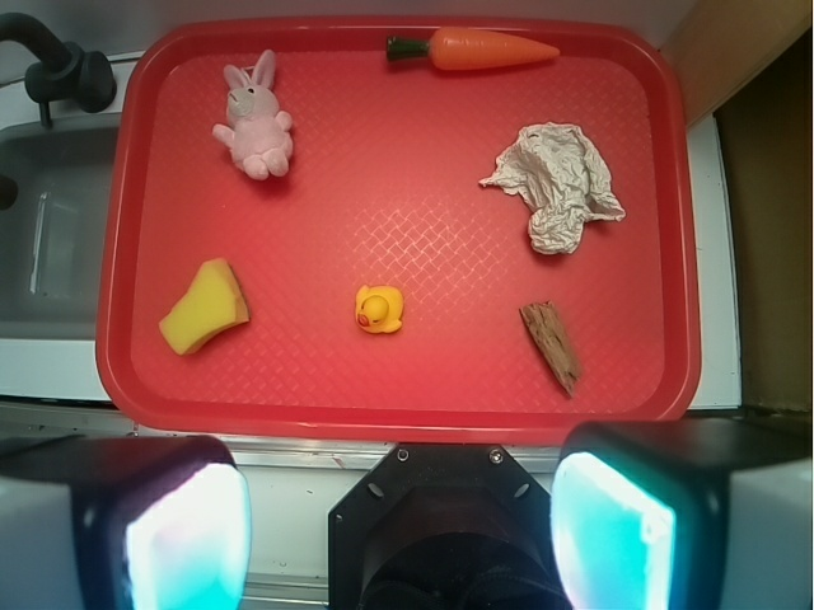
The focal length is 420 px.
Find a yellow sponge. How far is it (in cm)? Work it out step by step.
Position in the image: (205, 306)
Endpoints: (160, 329), (238, 284)
Span in the image = sqrt((238 - 160)^2 + (329 - 284)^2) = 90 px
True span ≈ 5.8 cm
Depth = focal length * true span / span in the image = 420 * 5.8 / 90 = 27.1 cm
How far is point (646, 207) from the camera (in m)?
0.292
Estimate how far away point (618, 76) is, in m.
0.303
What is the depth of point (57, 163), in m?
0.316
